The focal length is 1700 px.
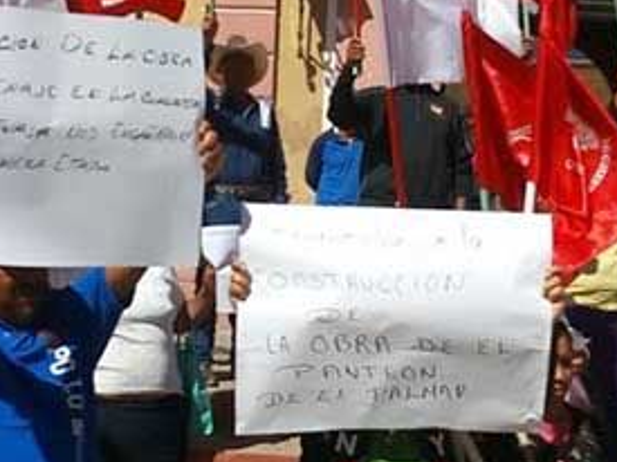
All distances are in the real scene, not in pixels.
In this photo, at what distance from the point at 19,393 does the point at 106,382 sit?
2214 millimetres

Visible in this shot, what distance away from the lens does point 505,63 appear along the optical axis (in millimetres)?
5144

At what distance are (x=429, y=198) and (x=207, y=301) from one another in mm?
1991

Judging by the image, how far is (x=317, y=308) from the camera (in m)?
4.55

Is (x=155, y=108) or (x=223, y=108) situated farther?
(x=223, y=108)

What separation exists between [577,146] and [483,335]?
754 millimetres

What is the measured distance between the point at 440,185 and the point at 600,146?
2.57m

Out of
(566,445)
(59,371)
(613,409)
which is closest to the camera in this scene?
(59,371)

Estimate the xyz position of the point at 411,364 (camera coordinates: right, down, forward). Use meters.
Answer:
(0.27, 0.36, 4.57)

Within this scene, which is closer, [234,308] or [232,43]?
[234,308]

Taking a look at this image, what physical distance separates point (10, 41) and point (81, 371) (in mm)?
816

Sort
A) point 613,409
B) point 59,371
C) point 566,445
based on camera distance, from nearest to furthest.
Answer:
point 59,371 → point 566,445 → point 613,409

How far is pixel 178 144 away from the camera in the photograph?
426 cm

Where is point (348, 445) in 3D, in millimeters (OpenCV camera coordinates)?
(109, 580, 4634)

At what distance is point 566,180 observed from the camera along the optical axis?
4.99 meters

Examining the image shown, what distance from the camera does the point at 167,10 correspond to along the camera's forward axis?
677cm

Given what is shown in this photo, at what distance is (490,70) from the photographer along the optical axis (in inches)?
202

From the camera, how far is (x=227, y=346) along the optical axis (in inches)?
390

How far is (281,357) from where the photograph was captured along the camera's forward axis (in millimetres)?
4551

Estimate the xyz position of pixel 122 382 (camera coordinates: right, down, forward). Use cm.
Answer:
(-68, 55, 618)

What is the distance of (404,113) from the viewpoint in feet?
25.1

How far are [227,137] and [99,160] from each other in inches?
142

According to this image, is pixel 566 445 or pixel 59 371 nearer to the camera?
pixel 59 371
